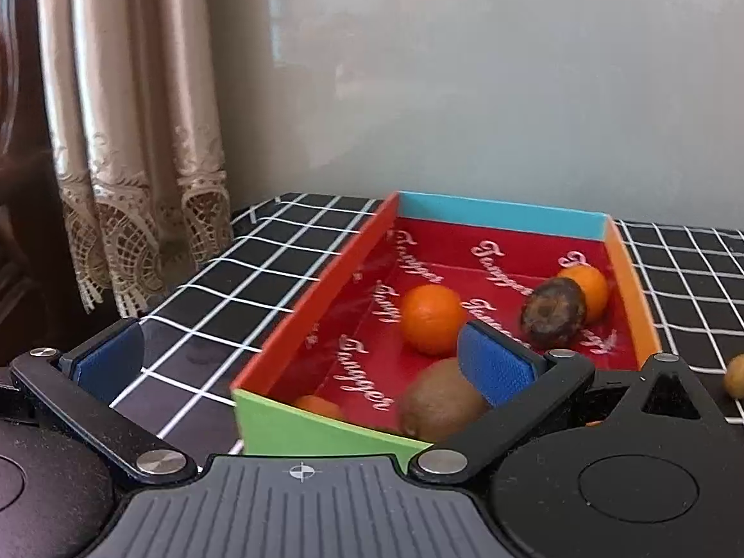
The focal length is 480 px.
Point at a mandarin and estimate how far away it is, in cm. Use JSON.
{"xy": [432, 313], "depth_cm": 25.3}
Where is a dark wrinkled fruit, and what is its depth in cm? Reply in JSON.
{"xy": [553, 310], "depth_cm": 24.7}
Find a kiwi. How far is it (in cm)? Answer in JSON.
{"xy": [439, 403], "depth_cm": 17.4}
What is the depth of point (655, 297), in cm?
28.9
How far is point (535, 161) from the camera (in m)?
0.483
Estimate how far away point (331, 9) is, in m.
0.521
